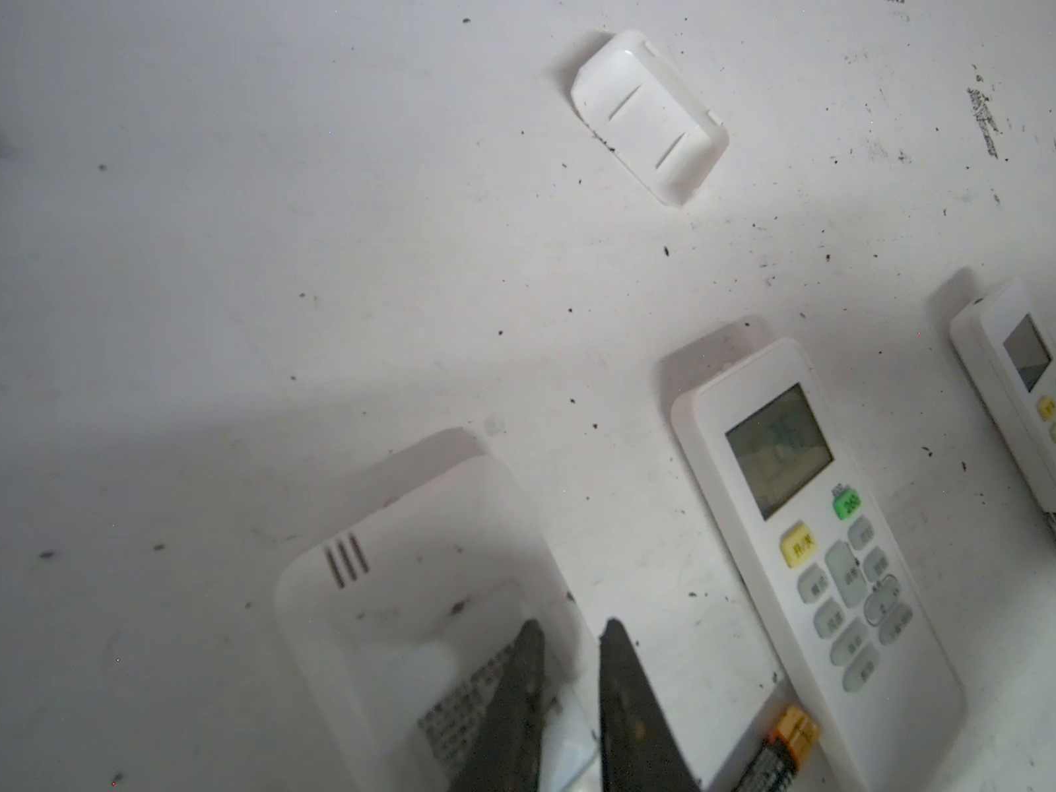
> In three-dimensional space, how far apart are the white battery cover seen at x=649, y=113 and the smaller seen at x=1049, y=439?
around 22.0 cm
> What's the camera depth reading for the smaller?
around 19.7 cm
> Along its longest axis, how long is the white battery cover?
around 5.6 cm
> Can you tell how far the larger is from the camera?
around 13.4 cm
> Which lies at a shorter distance from the camera: the white battery cover or the white remote control?
the white remote control
